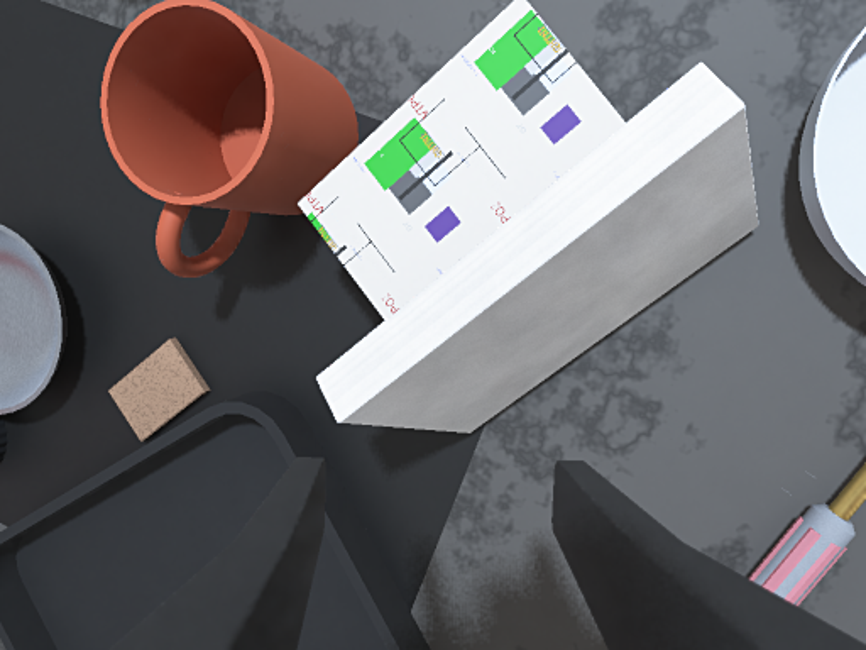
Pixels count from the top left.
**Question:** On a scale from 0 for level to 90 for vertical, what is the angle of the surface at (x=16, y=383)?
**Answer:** ~37 deg

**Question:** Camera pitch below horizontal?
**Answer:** ~73 deg

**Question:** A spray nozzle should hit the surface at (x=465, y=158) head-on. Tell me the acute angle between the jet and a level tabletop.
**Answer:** ~90 deg

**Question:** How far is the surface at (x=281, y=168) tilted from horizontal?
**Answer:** ~90 deg

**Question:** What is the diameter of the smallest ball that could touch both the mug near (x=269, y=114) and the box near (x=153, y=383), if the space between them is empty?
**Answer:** ~6.4 centimeters

